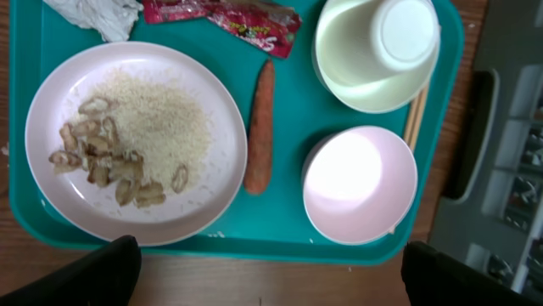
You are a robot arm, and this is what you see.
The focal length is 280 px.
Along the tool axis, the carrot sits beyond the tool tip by eighteen centimetres.
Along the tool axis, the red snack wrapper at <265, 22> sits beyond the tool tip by twenty centimetres.
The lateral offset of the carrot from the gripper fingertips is one centimetre to the left.
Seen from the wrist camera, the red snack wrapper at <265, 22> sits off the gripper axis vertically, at seven centimetres up.
